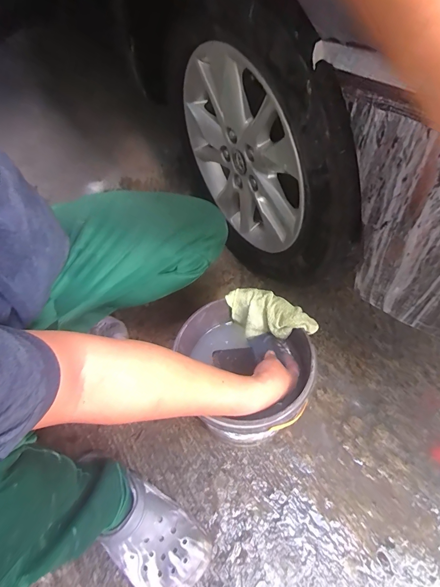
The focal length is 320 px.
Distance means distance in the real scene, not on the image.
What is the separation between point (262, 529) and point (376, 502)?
0.211 meters

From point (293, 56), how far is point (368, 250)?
27.1 centimetres

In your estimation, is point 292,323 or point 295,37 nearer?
point 295,37

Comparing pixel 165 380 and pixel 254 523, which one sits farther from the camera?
pixel 254 523

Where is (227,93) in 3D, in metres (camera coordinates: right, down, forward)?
(0.015, -0.384, 0.622)

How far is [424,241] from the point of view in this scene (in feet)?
1.125

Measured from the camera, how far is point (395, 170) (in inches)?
12.73

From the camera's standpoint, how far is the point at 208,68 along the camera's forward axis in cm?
63.6

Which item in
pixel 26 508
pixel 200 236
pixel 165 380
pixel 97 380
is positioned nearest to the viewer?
pixel 26 508

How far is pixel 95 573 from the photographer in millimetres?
533

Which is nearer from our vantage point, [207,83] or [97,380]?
[97,380]

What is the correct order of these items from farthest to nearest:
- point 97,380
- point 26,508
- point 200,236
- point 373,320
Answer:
1. point 373,320
2. point 200,236
3. point 97,380
4. point 26,508

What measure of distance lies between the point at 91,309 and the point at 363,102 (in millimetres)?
487

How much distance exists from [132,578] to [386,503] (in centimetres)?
44.9

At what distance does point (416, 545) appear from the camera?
1.775 ft

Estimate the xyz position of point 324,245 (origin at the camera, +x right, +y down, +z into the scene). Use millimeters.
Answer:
(183, -85, 568)

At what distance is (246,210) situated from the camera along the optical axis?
82.6 cm

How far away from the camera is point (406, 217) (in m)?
0.343

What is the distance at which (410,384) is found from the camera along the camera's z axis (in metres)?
0.699

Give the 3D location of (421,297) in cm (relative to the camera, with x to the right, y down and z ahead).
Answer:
(24.8, 0.5, 39.8)

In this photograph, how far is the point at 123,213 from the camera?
559mm

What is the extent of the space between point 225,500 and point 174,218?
20.93 inches

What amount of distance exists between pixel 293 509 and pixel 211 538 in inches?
6.09
